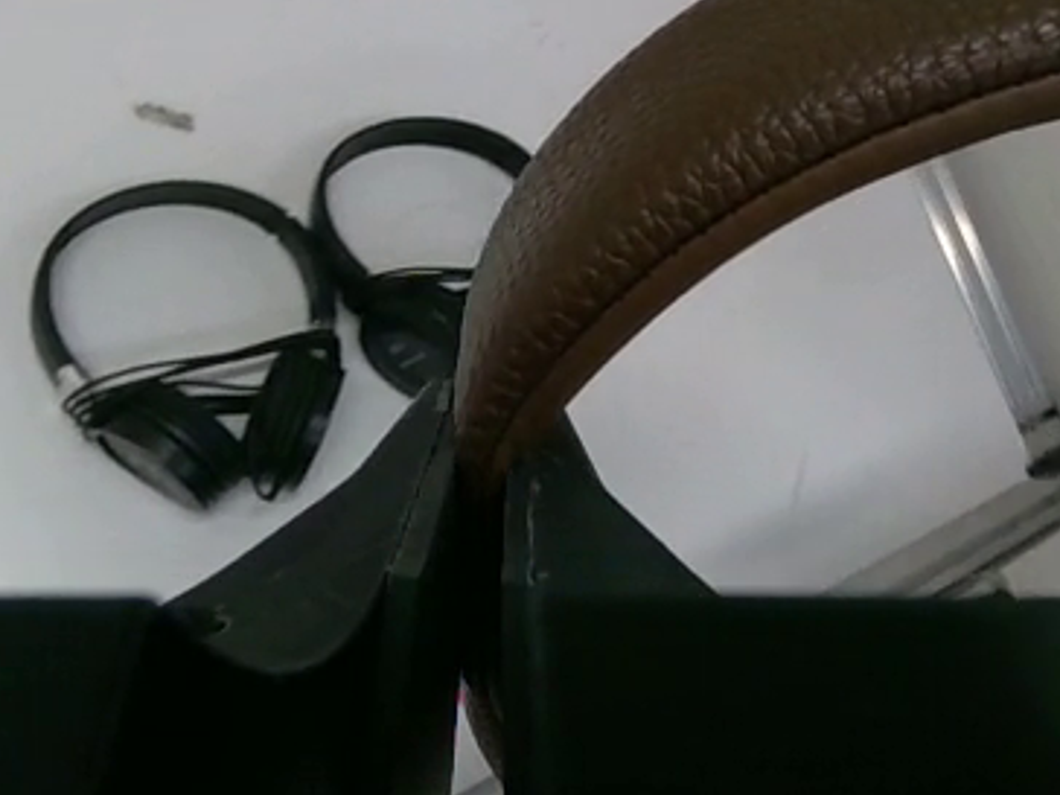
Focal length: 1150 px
With x increasing toward the image's left edge, which of the headphones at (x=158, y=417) or the brown headband has the larger x?
A: the headphones
B: the brown headband
A

Packing a shelf left to right in the order shown in the photo, does the headphones go in before or after the brown headband?
A: before
B: after
A

Suppose the headphones and the brown headband were aligned directly in front of the lens, one behind the other. Which would hide the other, the headphones or the brown headband?
A: the brown headband
B: the headphones
A

If a banner gradually covered the image from the bottom up, which of the headphones or the brown headband would be hidden first?
A: the headphones
B: the brown headband
A

